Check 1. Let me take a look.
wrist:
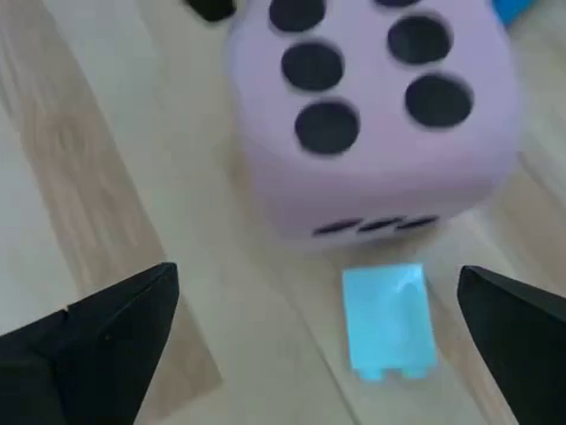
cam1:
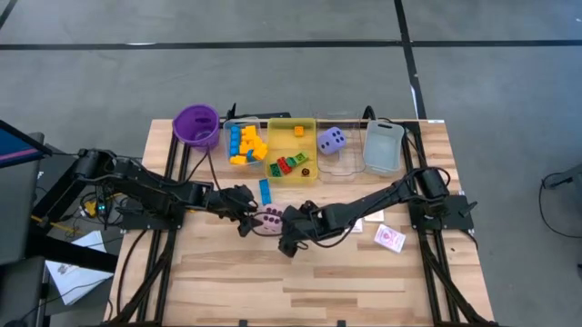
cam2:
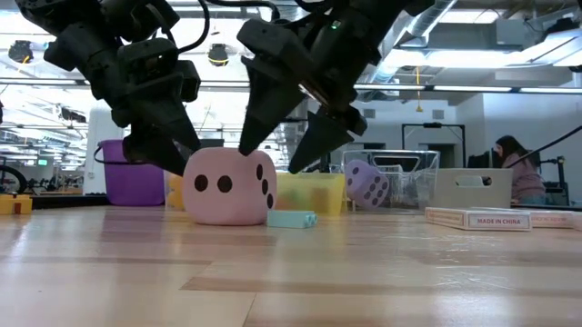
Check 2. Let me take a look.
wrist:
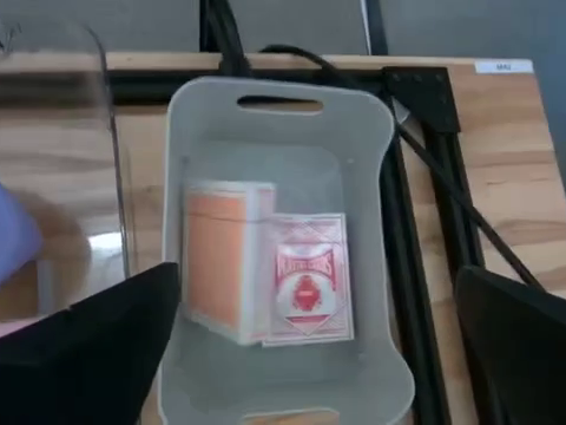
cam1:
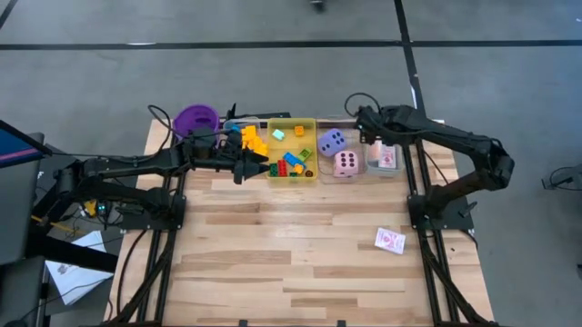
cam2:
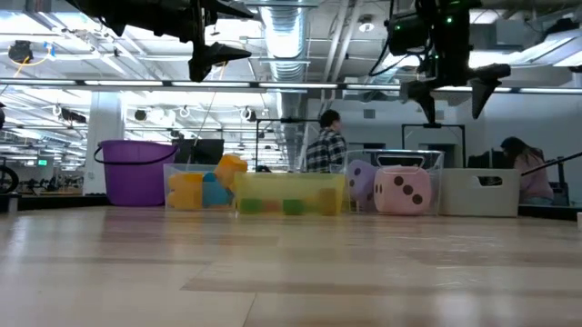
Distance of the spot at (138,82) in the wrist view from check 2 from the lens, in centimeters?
29.3 cm
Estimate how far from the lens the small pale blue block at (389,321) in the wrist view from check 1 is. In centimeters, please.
14.7 cm
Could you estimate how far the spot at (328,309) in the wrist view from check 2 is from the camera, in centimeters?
26.2 cm
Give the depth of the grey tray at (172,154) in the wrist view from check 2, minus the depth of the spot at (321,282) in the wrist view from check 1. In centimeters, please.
5.1 cm
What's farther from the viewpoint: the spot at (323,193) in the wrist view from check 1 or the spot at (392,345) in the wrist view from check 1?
The spot at (392,345) in the wrist view from check 1
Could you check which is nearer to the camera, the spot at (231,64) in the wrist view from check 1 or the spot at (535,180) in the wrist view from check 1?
The spot at (231,64) in the wrist view from check 1
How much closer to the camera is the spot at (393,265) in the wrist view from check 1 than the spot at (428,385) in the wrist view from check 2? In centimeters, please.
11.5 cm
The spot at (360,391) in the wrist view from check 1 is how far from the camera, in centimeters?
15.7 cm
